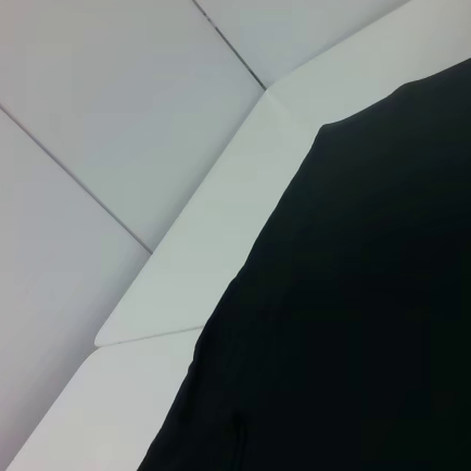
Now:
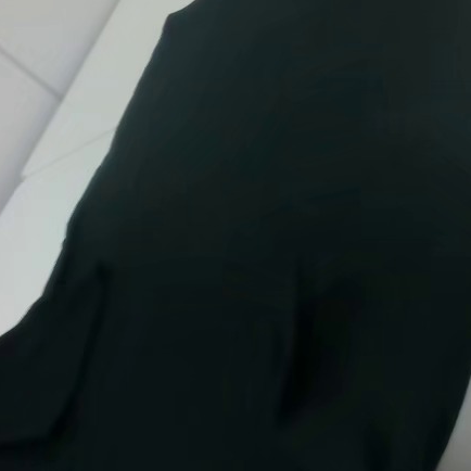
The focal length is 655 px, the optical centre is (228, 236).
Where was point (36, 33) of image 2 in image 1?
[132, 180]
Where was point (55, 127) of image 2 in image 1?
[139, 291]
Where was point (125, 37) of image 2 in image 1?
[231, 199]
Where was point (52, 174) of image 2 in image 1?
[130, 360]
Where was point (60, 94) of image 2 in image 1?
[148, 247]
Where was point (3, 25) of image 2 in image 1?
[99, 171]
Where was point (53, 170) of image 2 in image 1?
[132, 355]
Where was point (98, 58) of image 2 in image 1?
[196, 214]
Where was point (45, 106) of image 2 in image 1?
[130, 260]
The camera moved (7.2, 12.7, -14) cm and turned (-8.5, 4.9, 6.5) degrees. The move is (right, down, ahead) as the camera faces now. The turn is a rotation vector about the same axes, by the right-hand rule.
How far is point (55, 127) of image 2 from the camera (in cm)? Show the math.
In image 1: (139, 291)
Lens distortion: small
Without the rotation = (139, 291) rotated by (8.5, -4.9, -6.5) degrees = (83, 207)
Disparity in y = 207 - 127 = 80 px
Pixels from centre = 207 - 236 = -29 px
Depth = (focal length * move down - pixels from centre * move ahead) / disparity = (655 * 12.7 - (-29) * (-14)) / 80 = (8318.5 - 406) / 80 = 7912.5 / 80 = 98.9 cm
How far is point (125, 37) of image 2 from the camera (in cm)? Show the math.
In image 1: (231, 199)
Lens distortion: small
Without the rotation = (231, 199) rotated by (8.5, -4.9, -6.5) degrees = (164, 103)
Disparity in y = 103 - 37 = 66 px
Pixels from centre = 103 - 236 = -133 px
Depth = (focal length * move down - pixels from centre * move ahead) / disparity = (655 * 12.7 - (-133) * (-14)) / 66 = (8318.5 - 1862) / 66 = 6456.5 / 66 = 97.8 cm
